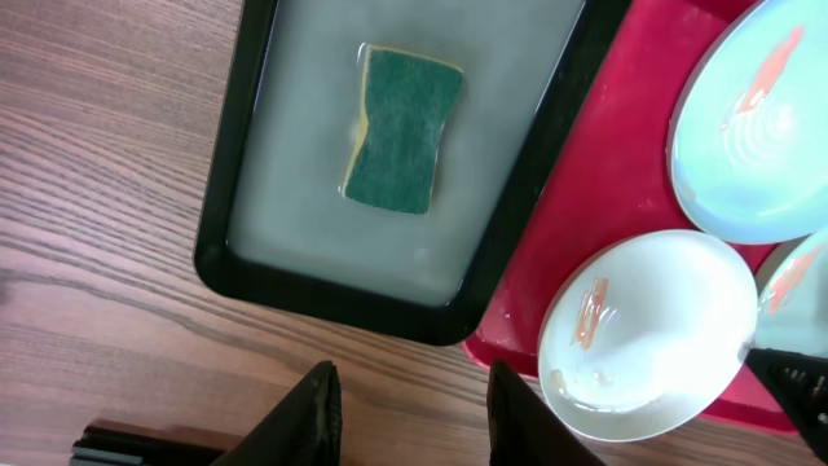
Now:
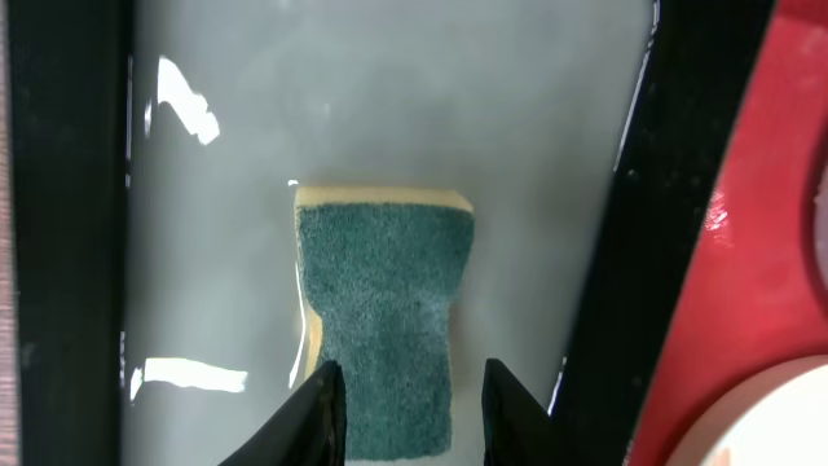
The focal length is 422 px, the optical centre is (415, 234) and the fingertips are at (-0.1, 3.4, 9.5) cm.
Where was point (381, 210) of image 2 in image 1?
[414, 59]
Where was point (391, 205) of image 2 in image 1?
[420, 58]
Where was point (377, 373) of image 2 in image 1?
[395, 153]
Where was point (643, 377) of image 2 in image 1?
[539, 187]
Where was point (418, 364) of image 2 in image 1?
[417, 158]
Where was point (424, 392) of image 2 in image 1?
[418, 175]
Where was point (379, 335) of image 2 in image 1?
[401, 131]
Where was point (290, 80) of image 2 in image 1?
out of view
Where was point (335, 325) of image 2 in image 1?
[376, 124]
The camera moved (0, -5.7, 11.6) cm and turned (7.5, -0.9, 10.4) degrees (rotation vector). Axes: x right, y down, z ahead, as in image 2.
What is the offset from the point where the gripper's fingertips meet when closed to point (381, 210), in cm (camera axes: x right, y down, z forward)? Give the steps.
In image 1: (414, 59)
Lens distortion: small
Corrected for the turn = (414, 59) rotated by (-7.5, 0.9, -10.4) degrees = (395, 123)
Disparity in y = 123 - 210 = -87 px
Pixels from centre = 123 - 234 = -111 px
Depth = (focal length * move down - pixels from centre * move ahead) / disparity = (422 * (-5.7) - (-111) * 11.6) / (-87) = (-2405.4 - (-1287.6)) / (-87) = -1117.8 / (-87) = 12.8 cm
Right of the camera = (x - centre x) * depth / focal length = (381 - 415) * 12.8 / 422 = -1.0 cm
Down from the camera = (y - centre y) * depth / focal length = (210 - 234) * 12.8 / 422 = -0.7 cm
Offset = (right, down, depth) - fingertips = (-1.0, -0.7, 12.8) - (-0.1, 3.4, 9.5) = (-0.9, -4.1, 3.3) cm
Between the fingers? no
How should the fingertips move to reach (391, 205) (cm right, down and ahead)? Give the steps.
In image 1: (420, 58)
Lens distortion: small
Corrected for the turn = (420, 58) rotated by (-7.5, 0.9, -10.4) degrees = (401, 121)
Disparity in y = 121 - 205 = -84 px
Pixels from centre = 121 - 234 = -113 px
Depth = (focal length * move down - pixels from centre * move ahead) / disparity = (422 * (-5.7) - (-113) * 11.6) / (-84) = (-2405.4 - (-1310.8)) / (-84) = -1094.6 / (-84) = 13.0 cm
Right of the camera = (x - centre x) * depth / focal length = (391 - 415) * 13.0 / 422 = -0.7 cm
Down from the camera = (y - centre y) * depth / focal length = (205 - 234) * 13.0 / 422 = -0.9 cm
Offset = (right, down, depth) - fingertips = (-0.7, -0.9, 13.0) - (-0.1, 3.4, 9.5) = (-0.6, -4.3, 3.5) cm
Between the fingers? no
